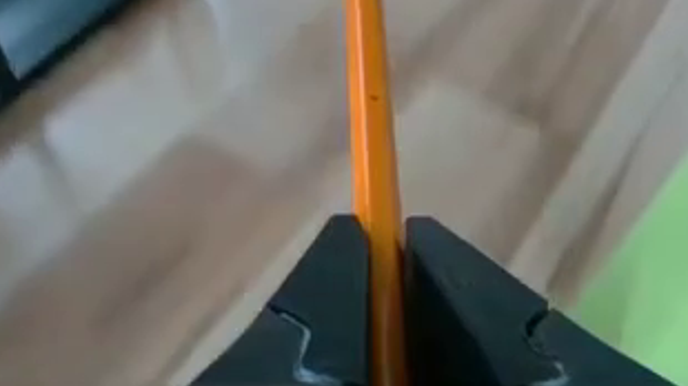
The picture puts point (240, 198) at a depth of 18.1cm.
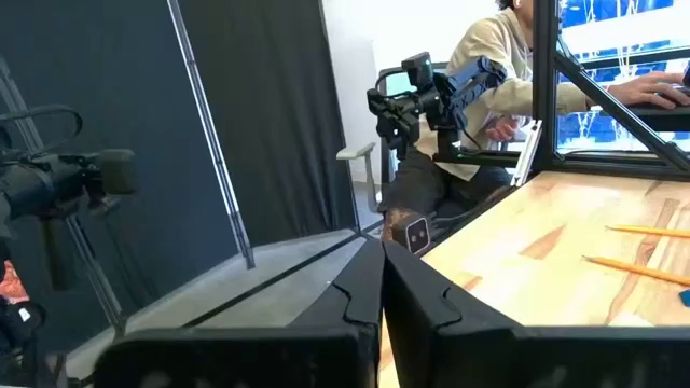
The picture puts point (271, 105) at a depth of 198.8cm.
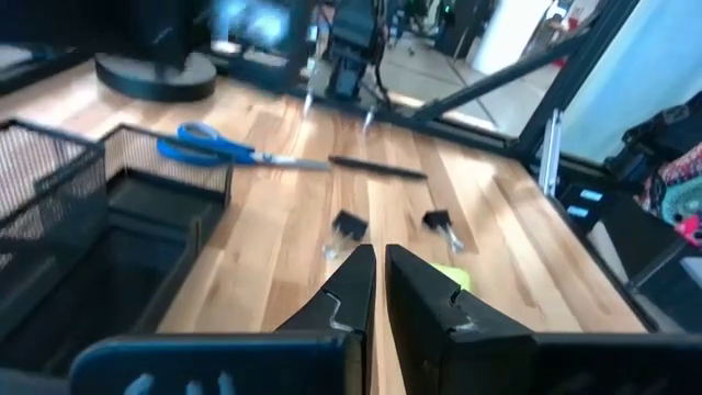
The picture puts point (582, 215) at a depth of 75.0cm.
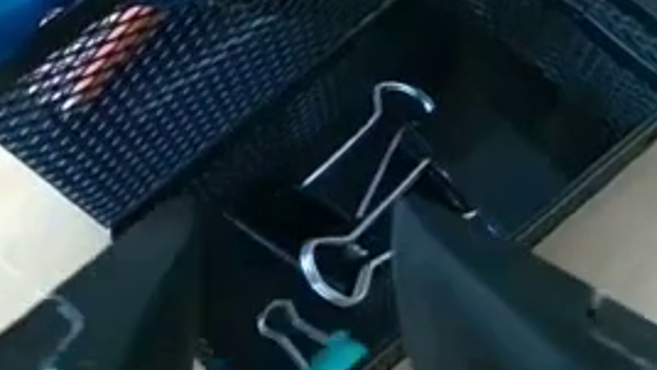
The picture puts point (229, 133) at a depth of 17.0cm.
